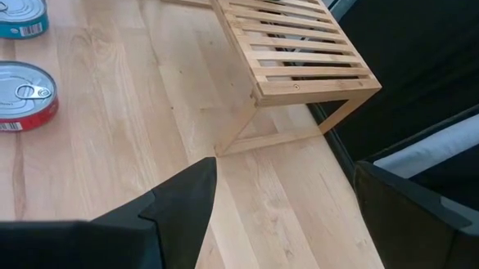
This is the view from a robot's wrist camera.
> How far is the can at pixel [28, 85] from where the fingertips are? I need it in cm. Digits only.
37.3
